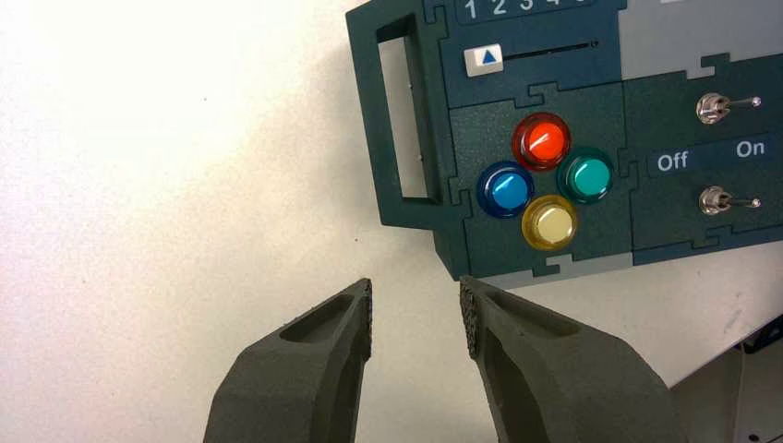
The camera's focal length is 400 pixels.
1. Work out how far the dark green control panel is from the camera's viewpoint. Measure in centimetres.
21.9cm.
